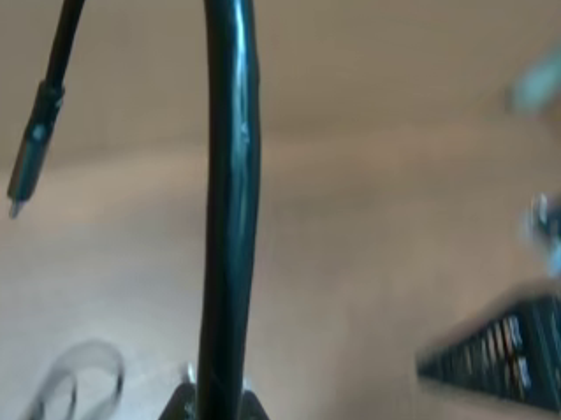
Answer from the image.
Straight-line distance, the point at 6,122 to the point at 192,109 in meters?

0.21 m

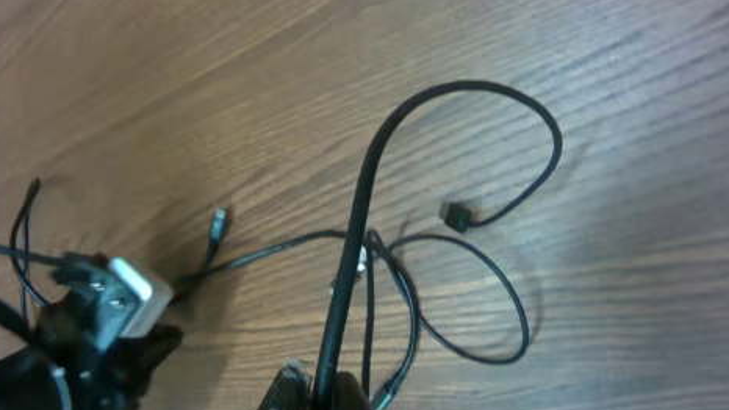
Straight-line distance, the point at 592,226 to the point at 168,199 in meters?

0.34 m

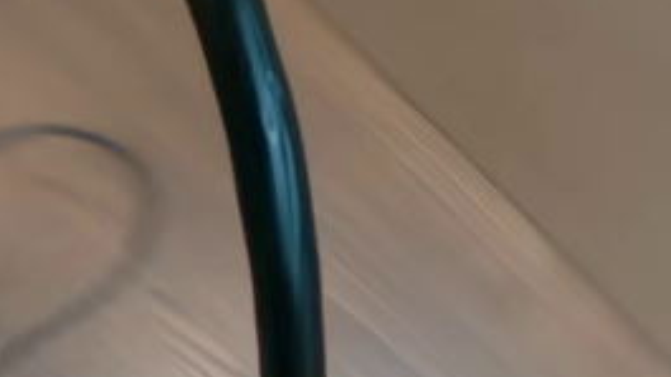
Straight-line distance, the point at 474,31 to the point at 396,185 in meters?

0.13 m

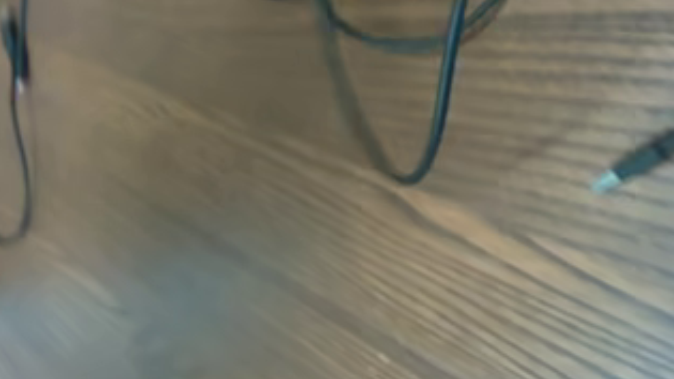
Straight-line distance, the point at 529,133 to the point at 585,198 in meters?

0.03 m

